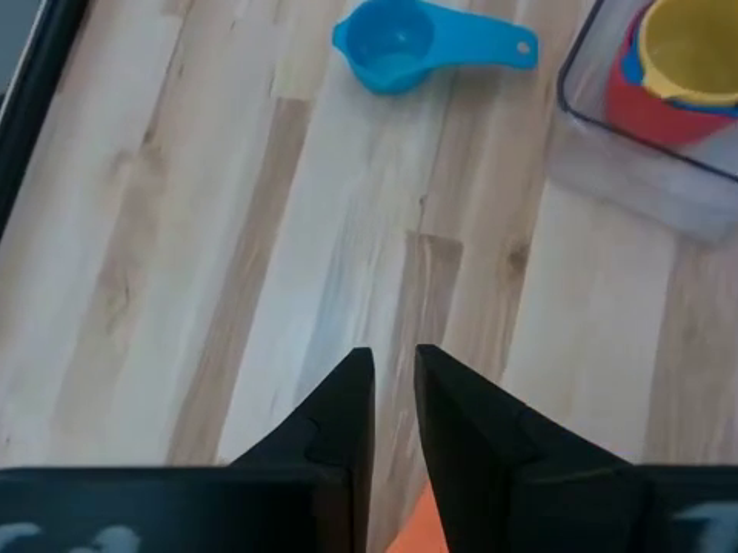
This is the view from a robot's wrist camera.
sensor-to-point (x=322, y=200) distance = 36.4 centimeters
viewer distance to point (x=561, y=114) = 35.8 centimeters
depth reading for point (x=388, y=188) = 36.1 centimeters
